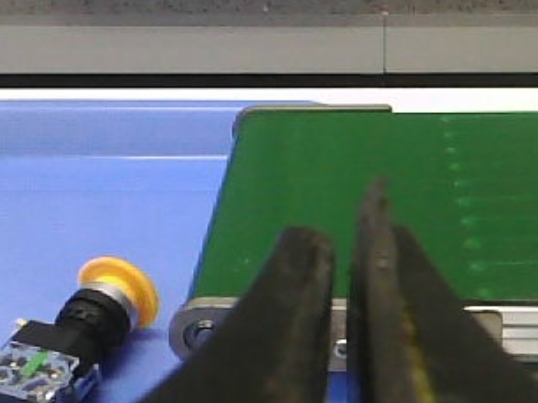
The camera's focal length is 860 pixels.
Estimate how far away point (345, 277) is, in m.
0.323
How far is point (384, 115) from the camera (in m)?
0.438
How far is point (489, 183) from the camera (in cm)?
37.7
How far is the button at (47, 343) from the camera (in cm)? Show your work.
Physical span ≈ 4.1 cm
Opposite edges: (19, 322), (99, 382)
Span in pixels = sqrt((99 - 19)^2 + (382 - 322)^2) = 100 px
Depth = focal length * physical span / span in pixels = 860 * 4.1 / 100 = 35.3 cm
